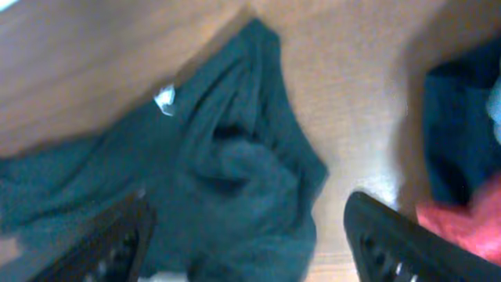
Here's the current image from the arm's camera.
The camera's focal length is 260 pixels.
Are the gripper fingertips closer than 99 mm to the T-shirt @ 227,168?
No
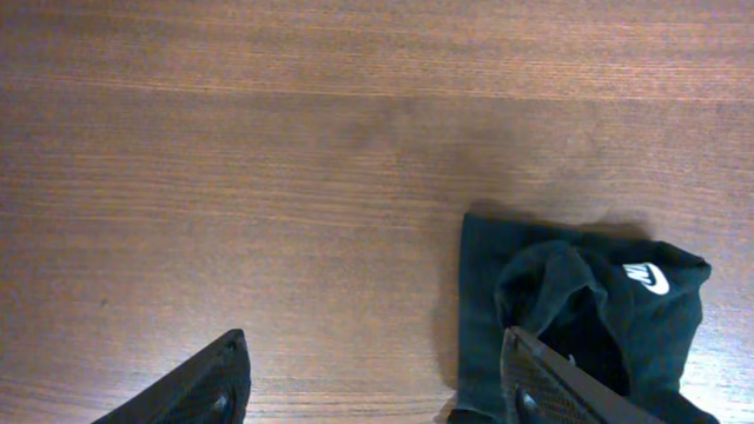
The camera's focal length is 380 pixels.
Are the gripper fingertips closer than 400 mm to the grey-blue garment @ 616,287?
Yes
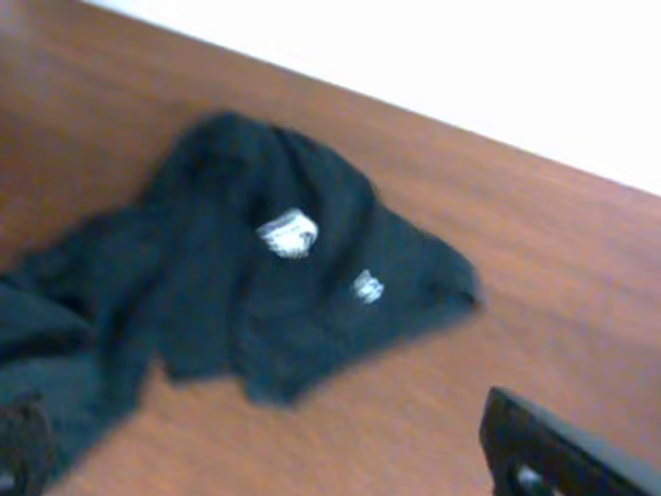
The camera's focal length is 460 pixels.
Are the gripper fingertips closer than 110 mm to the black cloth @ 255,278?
No
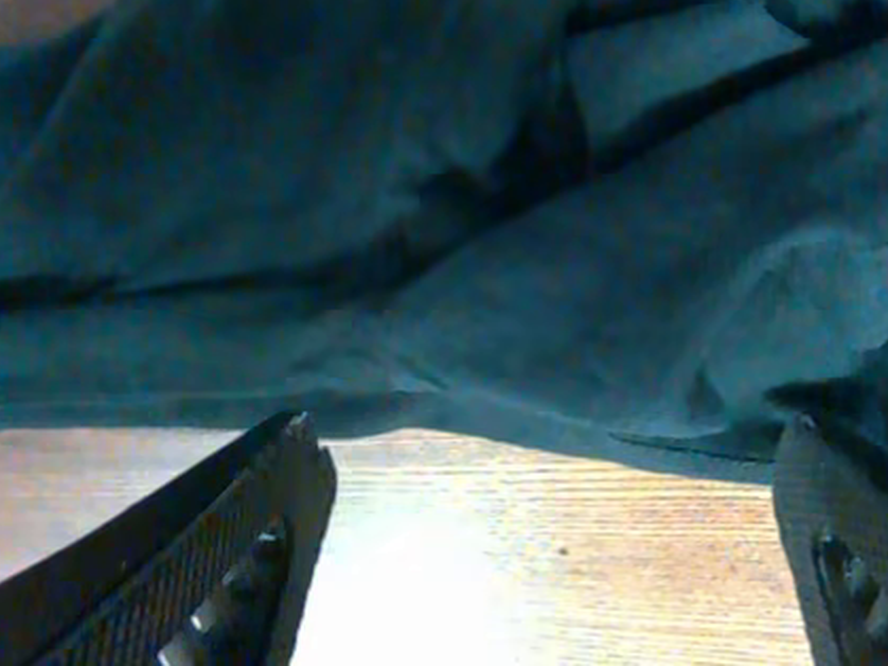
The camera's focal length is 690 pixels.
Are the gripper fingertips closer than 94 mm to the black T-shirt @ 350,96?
No
